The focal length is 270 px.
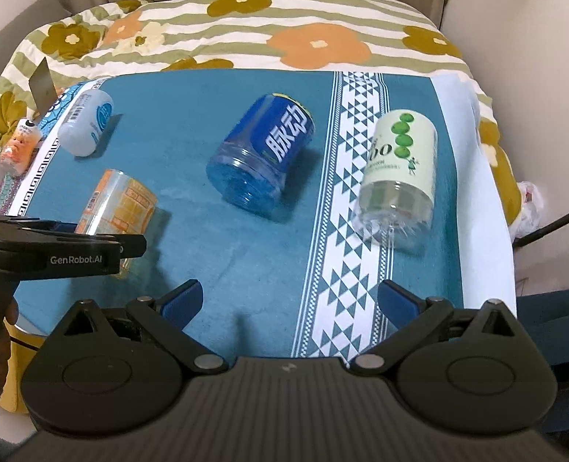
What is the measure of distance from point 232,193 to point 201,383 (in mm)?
189

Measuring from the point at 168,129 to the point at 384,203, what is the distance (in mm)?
254

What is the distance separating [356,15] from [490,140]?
2.222ft

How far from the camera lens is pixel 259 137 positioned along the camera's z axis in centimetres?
19.5

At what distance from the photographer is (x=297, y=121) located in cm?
21.0

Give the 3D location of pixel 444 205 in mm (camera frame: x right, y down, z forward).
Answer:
(153, -23, 230)

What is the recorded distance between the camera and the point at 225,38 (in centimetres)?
67.5

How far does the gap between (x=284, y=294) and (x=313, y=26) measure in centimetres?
82.9

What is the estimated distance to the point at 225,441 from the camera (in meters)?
0.035

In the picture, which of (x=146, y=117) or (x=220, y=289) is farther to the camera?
(x=146, y=117)

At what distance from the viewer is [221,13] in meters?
0.747

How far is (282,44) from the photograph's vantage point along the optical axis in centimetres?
64.2

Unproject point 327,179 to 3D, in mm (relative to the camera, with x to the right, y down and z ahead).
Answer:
(40, -48, 249)

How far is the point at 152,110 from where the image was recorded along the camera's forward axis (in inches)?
12.04

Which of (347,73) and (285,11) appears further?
(285,11)

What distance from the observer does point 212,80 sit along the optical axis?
32.1cm

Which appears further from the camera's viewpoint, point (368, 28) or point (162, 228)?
point (368, 28)
